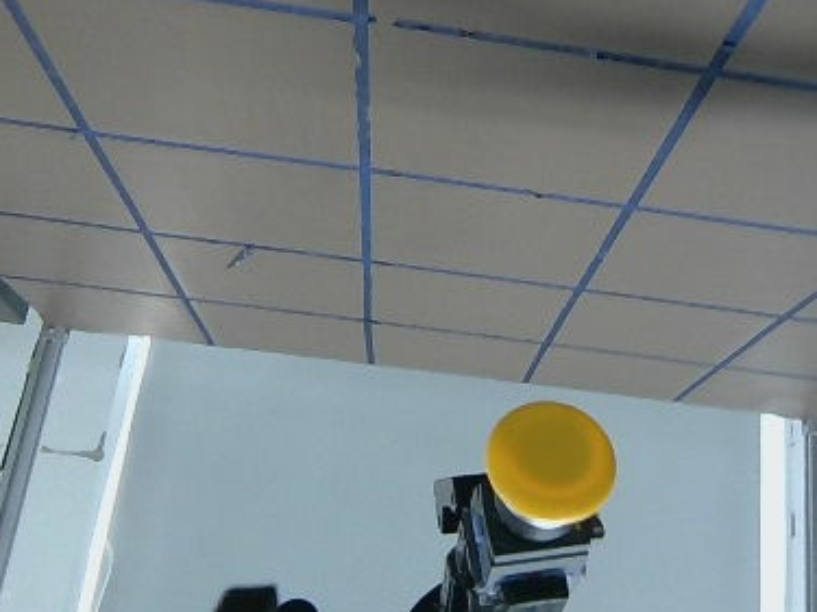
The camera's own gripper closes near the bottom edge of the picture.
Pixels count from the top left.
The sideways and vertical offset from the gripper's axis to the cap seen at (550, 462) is 0.3cm to the right and 4.5cm down.
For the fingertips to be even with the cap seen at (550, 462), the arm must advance 20.1cm.
